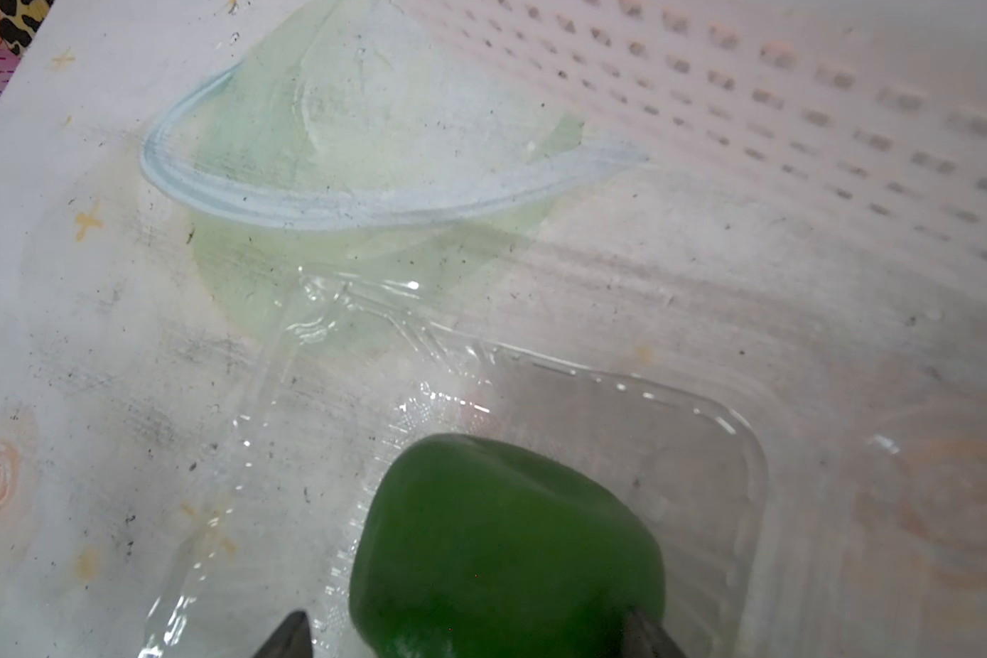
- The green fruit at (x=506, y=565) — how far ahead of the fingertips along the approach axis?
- ~0.6 cm
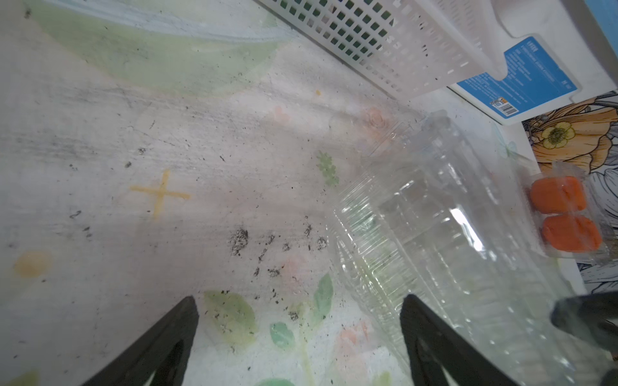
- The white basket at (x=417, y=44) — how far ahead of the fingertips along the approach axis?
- ~18.6 cm
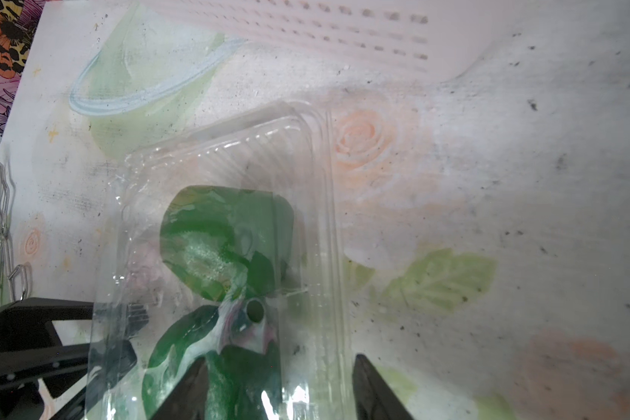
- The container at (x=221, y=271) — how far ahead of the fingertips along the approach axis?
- ~4.4 cm
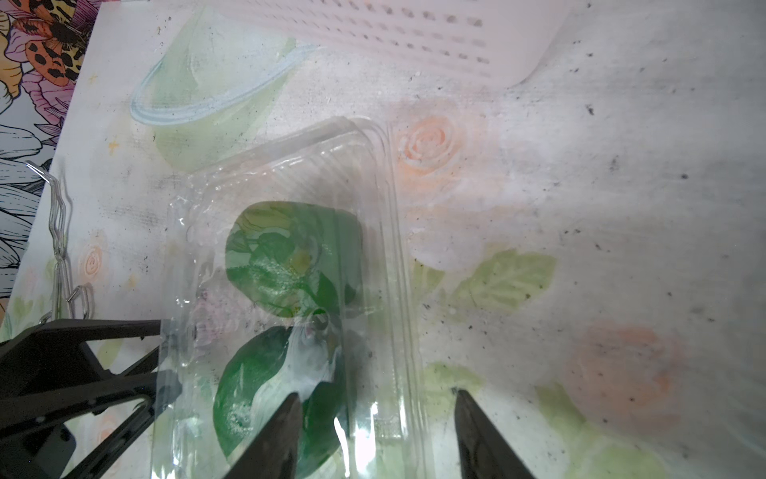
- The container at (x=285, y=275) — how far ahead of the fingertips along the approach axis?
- ~5.4 cm
